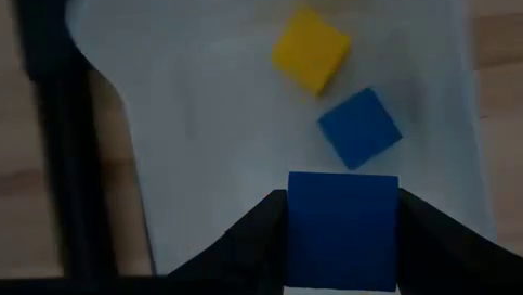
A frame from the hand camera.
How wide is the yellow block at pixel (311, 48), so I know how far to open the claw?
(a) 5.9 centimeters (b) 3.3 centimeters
b
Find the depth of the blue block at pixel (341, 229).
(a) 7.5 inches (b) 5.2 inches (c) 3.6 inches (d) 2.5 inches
c
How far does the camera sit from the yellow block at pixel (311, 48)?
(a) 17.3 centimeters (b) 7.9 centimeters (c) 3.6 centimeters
a
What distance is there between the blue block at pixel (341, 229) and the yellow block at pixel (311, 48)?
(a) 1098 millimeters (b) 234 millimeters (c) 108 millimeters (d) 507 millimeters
c
